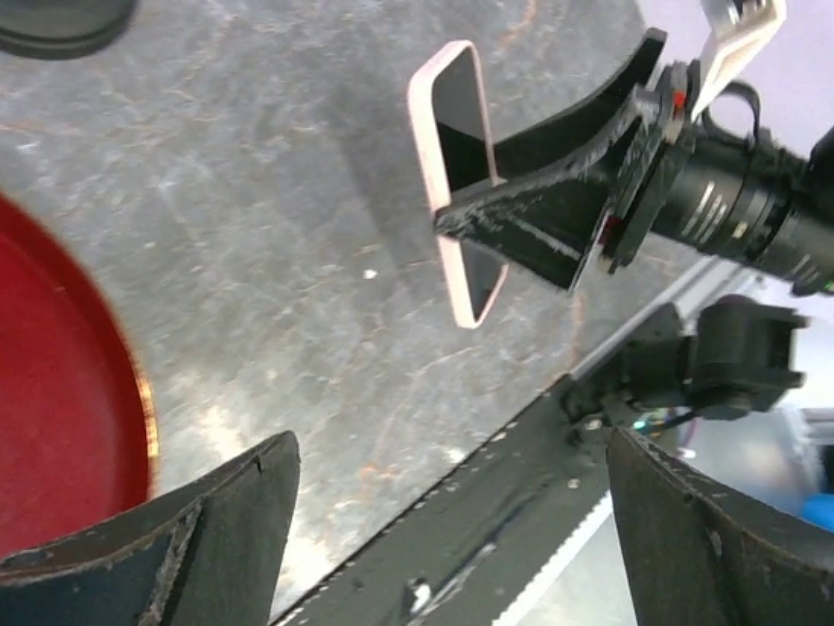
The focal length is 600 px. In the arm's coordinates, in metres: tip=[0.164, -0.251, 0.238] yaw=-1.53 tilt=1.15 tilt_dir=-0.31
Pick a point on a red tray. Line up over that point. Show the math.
Red tray: at (40, 412)
Going straight down, the gripper lands at: (206, 453)
Error right in the picture ≈ -0.078 m
Error up in the picture ≈ 0.019 m
Picture right, in the arm's axes = (cos(yaw), sin(yaw)) = (cos(-1.53), sin(-1.53)) = (0.041, -0.999)
Picture up, in the arm's axes = (-sin(yaw), cos(yaw)) = (0.999, 0.041)
Move = error right × picture right + error up × picture up = -0.078 × (0.041, -0.999) + 0.019 × (0.999, 0.041) = (0.016, 0.079) m
Goal = tip + move = (0.164, -0.251) + (0.016, 0.079) = (0.180, -0.172) m
Distance to move = √(0.016² + 0.079²) = 0.081 m
Lined up before moving (within 0.02 m)? 0.081 ≥ 0.02, so no
